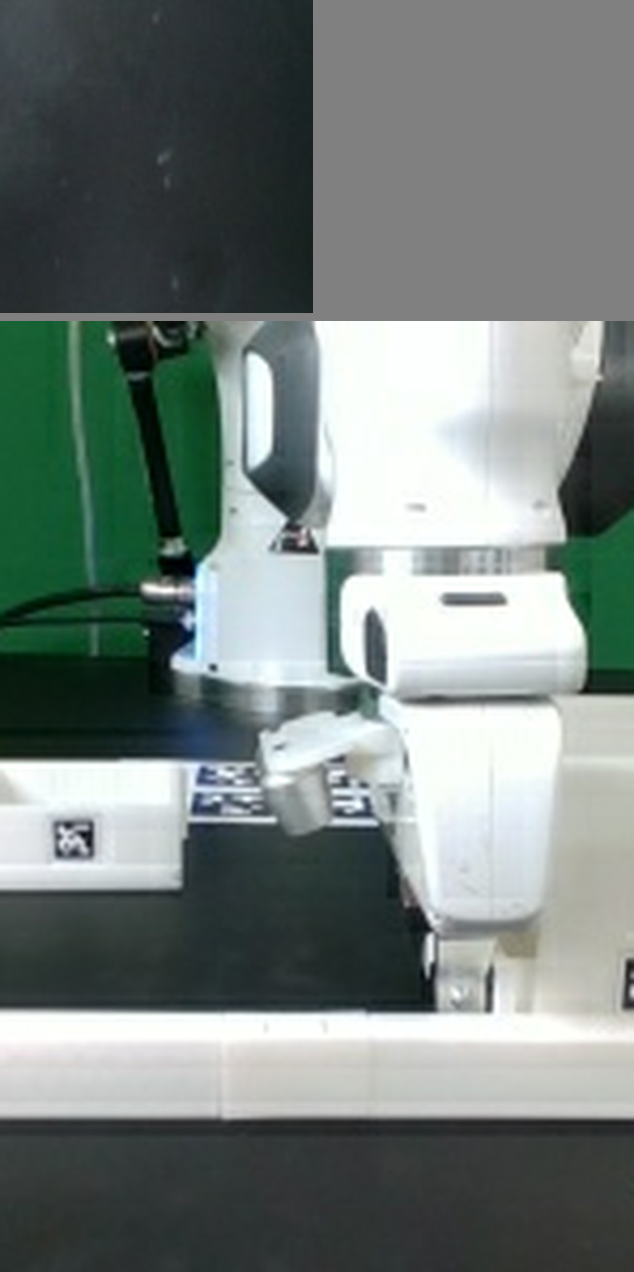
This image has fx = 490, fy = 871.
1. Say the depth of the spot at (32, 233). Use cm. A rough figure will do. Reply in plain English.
It's about 10 centimetres away.
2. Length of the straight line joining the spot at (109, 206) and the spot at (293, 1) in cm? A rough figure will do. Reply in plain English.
The distance is about 4 centimetres.
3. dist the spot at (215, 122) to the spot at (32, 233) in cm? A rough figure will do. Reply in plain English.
Just about 4 centimetres.
